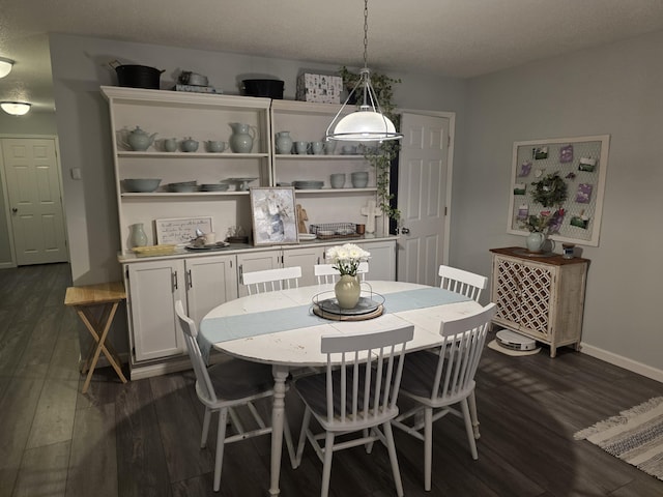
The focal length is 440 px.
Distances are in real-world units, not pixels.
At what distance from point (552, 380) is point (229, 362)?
2.33 m

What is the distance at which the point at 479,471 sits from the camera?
224 centimetres

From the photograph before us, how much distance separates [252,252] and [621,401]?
2.79 metres

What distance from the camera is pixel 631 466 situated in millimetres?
2273

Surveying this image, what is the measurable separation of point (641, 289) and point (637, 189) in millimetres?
744

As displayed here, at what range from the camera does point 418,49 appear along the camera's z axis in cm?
353

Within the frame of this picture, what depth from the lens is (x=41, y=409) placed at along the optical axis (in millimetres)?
2871

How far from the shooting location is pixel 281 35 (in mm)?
3174

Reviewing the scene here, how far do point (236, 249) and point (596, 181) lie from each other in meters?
2.92

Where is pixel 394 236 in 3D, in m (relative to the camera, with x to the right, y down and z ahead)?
(0.58, -0.11, 4.09)

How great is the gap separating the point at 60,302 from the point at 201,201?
269 cm

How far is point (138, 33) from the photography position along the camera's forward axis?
312 centimetres

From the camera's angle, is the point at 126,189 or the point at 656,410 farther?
the point at 126,189

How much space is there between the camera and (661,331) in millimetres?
3215

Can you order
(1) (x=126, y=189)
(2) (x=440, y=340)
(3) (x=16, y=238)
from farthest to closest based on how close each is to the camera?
(3) (x=16, y=238) > (1) (x=126, y=189) > (2) (x=440, y=340)

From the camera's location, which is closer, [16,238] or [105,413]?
[105,413]

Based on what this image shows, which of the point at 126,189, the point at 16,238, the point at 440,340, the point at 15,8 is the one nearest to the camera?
the point at 440,340

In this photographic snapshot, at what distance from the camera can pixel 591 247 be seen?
3613mm

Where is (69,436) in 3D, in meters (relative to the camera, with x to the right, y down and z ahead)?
(-1.52, 1.09, 2.57)

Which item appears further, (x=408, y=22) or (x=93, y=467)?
(x=408, y=22)

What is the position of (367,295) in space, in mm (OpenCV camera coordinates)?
(224, 296, 2771)

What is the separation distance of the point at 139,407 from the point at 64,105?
7.24 feet

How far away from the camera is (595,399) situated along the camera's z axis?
2949mm
